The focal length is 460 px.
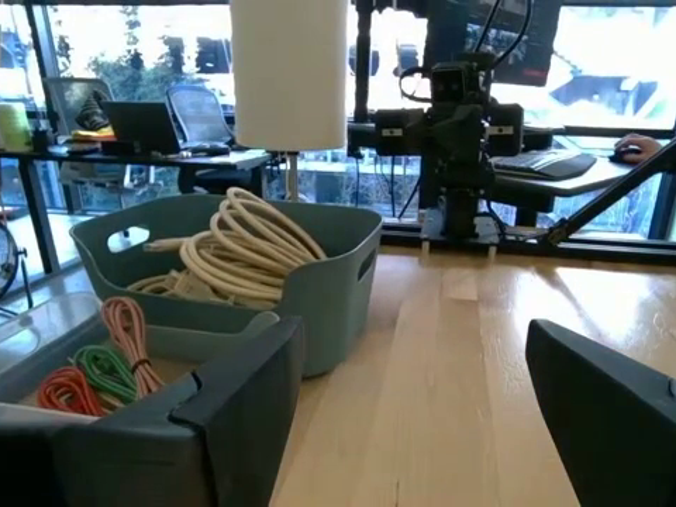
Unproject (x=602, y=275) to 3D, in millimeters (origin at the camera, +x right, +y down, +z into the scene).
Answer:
(397, 33, 655)

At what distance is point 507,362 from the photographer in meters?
0.437

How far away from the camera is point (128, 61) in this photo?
3.509 metres

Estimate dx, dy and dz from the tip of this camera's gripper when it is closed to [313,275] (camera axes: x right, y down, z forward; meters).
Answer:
(-0.037, -0.003, 0.254)

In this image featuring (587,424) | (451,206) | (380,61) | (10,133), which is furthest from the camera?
(10,133)

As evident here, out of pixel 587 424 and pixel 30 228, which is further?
pixel 30 228

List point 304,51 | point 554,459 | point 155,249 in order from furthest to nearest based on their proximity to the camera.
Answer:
point 304,51
point 155,249
point 554,459

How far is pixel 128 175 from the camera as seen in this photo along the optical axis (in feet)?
10.423

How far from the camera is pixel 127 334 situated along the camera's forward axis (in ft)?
1.215

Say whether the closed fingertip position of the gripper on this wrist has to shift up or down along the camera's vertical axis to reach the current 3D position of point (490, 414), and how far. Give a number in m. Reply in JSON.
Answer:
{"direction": "down", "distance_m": 0.113}

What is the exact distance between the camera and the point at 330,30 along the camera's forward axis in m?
0.584

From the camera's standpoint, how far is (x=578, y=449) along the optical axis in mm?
81

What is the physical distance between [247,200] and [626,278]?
555 mm

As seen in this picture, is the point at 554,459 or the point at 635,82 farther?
the point at 635,82

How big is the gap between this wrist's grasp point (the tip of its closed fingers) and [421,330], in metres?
0.403

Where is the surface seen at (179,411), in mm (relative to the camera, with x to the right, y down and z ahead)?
(-21, 21, 63)

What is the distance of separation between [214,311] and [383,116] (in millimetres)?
359

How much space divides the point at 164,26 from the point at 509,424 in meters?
3.773

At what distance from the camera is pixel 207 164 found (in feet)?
6.961

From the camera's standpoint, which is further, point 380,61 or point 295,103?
point 380,61

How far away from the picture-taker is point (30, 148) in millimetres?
2299

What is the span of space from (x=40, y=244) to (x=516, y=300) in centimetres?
299.5

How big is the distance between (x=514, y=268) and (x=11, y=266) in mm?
2562

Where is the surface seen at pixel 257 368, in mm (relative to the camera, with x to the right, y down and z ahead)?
(-13, 19, 77)

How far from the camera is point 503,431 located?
0.346 m

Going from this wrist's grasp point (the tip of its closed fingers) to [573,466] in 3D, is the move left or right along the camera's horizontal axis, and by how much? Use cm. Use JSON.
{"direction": "right", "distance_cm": 2.7}

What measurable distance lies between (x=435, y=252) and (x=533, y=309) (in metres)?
0.223
